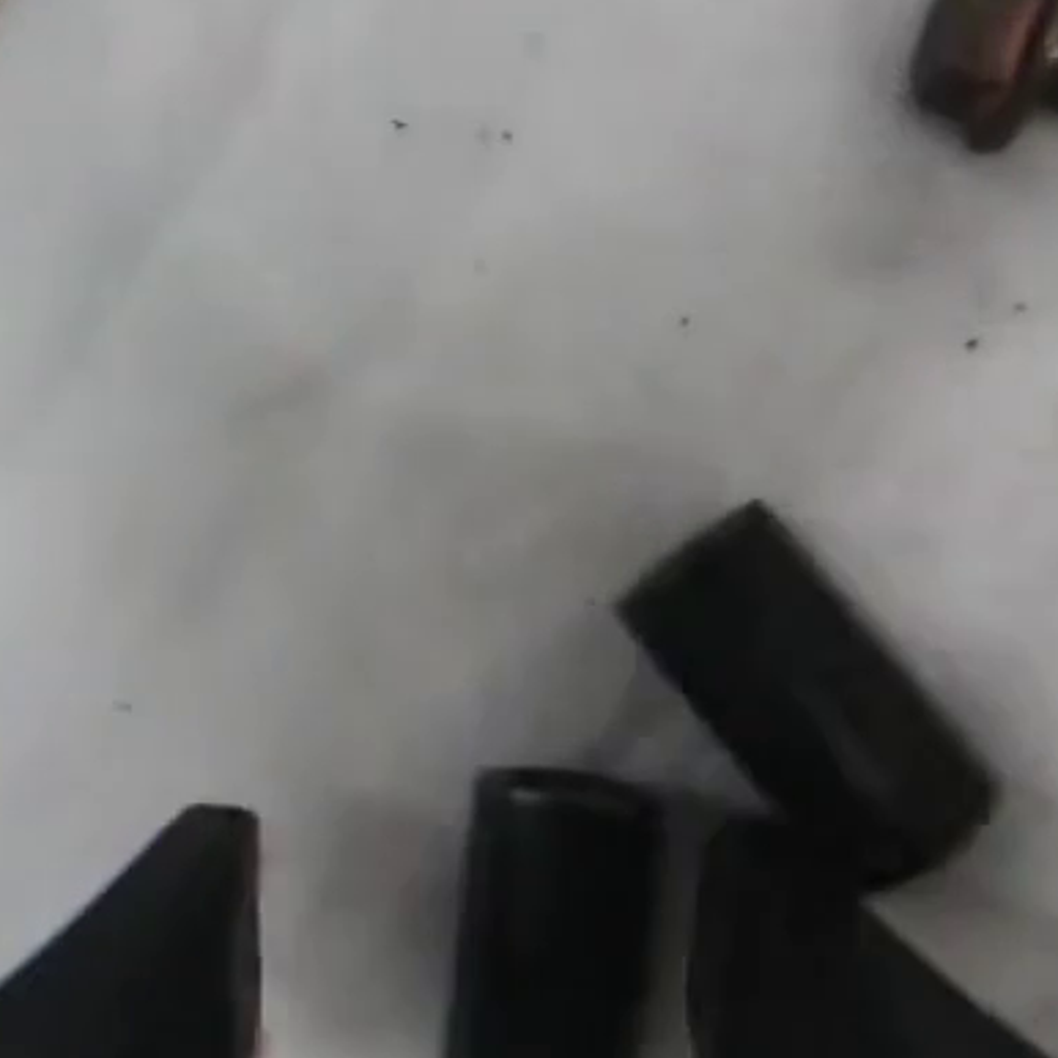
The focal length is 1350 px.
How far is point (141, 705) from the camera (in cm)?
13.6
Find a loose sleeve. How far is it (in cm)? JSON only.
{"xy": [541, 1004], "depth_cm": 11.6}
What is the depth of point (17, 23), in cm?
14.2
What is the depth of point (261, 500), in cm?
13.6
